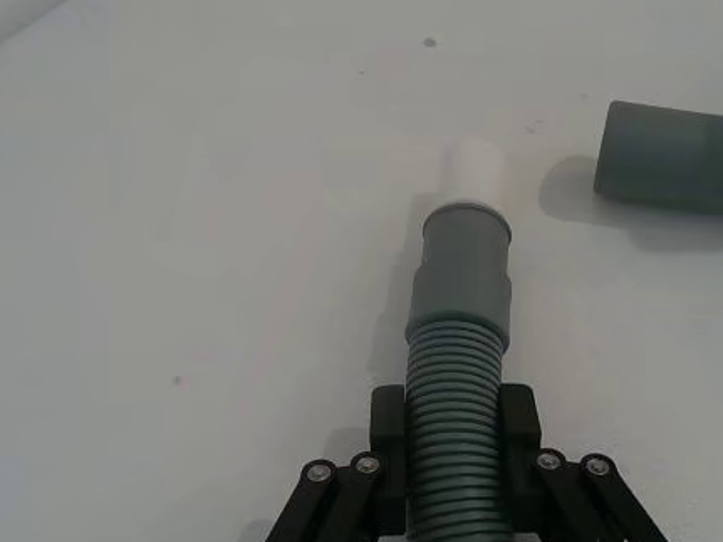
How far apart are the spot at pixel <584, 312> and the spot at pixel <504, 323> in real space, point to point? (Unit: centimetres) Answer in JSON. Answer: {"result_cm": 2.3}
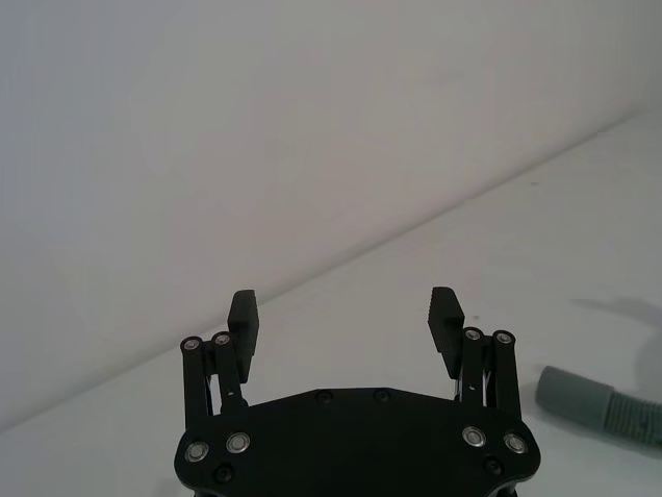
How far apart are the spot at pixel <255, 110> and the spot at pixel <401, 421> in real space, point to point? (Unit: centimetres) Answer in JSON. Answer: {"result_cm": 29.6}
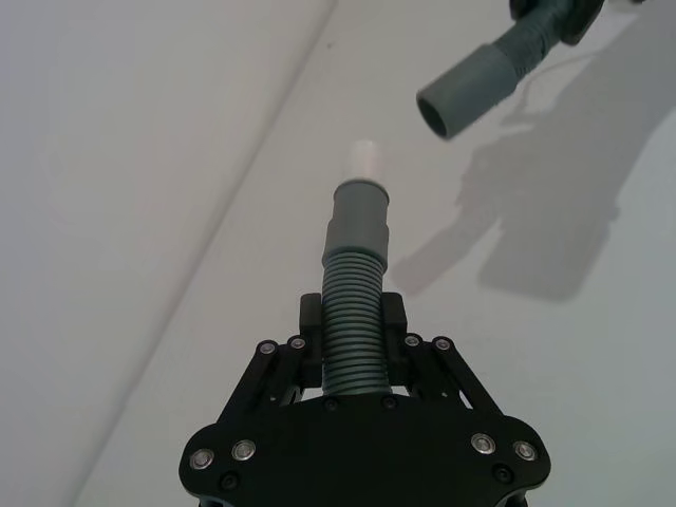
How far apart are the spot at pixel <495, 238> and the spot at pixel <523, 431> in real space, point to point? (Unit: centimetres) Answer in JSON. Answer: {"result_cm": 15.9}
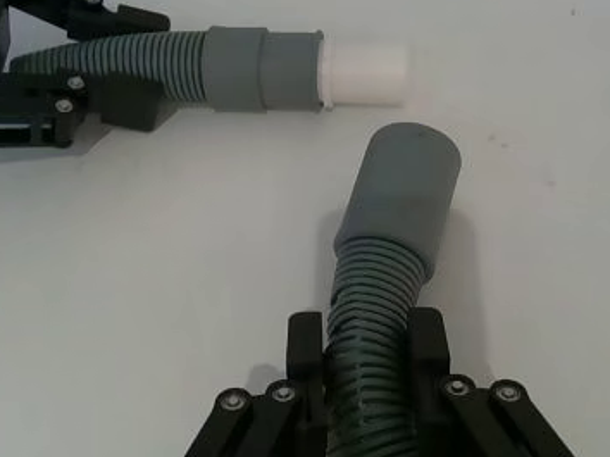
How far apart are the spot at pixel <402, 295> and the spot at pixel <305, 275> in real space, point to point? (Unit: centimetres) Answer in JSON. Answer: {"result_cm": 2.8}
